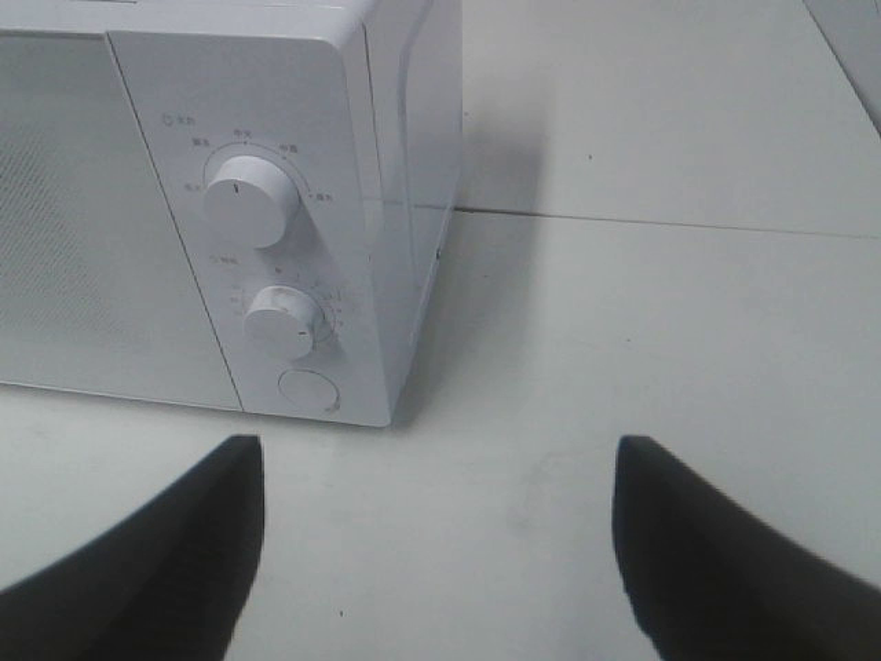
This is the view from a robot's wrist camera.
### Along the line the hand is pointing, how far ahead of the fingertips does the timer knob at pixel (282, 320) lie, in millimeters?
208 millimeters

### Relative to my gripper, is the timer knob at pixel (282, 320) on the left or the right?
left

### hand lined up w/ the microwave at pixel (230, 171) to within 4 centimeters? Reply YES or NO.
NO

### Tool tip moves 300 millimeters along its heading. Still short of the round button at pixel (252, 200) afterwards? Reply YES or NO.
NO

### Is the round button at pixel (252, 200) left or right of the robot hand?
left

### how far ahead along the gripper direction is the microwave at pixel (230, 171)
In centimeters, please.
18.7 centimeters

